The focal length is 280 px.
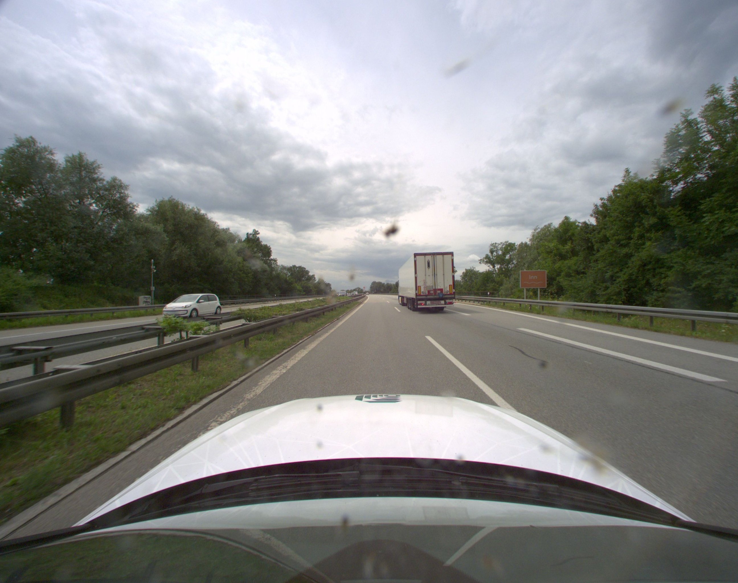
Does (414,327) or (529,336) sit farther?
(414,327)

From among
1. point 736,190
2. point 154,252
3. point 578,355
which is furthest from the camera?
point 154,252

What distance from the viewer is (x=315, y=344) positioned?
8661mm

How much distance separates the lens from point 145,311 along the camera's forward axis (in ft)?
68.3

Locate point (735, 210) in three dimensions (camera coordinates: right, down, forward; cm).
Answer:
(1359, -295, 1040)

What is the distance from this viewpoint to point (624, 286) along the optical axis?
1371cm

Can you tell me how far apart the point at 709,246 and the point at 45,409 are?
1920 centimetres

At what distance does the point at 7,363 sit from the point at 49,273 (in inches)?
1026

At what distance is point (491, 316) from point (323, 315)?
9.82 m

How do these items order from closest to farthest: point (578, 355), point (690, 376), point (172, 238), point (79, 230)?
point (690, 376), point (578, 355), point (79, 230), point (172, 238)

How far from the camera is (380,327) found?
1236 cm

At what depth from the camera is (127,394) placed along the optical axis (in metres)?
3.76

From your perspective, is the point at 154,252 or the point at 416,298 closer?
the point at 416,298

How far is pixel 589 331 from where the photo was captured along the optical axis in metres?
9.75

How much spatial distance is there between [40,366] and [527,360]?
8.12 metres

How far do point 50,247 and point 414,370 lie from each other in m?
31.9

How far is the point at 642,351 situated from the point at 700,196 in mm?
11307

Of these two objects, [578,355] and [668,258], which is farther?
[668,258]

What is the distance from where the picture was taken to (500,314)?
17.1 m

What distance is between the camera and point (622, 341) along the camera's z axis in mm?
7929

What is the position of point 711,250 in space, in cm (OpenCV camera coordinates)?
(1432, -166, 1171)

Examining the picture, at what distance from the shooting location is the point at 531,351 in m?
6.85

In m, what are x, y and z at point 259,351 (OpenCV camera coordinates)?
(-2.86, 1.51, 6.88)
